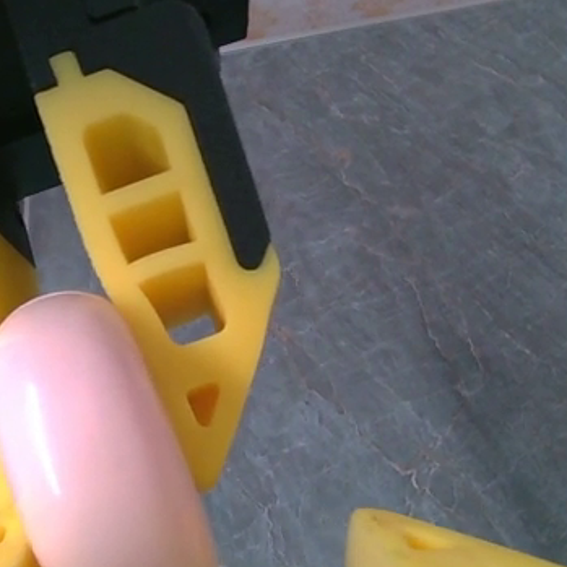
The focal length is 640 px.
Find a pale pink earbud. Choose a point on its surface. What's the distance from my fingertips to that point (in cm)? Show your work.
Where the fingertips would meet: pixel (210, 538), depth ≈ 9.3 cm
Pale pink earbud: pixel (109, 504), depth ≈ 7.4 cm
Forward = object depth - fingertip depth = 7.4 - 9.3 = -1.9 cm
Right of the fingertips ≈ -1.2 cm
Down from the fingertips ≈ -1.1 cm
Straight-line distance = sqrt(forward^2 + right^2 + down^2) = sqrt((-1.9)^2 + (-1.2)^2 + (-1.1)^2) = 2.5 cm
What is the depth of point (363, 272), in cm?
46.7
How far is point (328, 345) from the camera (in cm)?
43.7
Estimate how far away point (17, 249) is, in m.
0.126
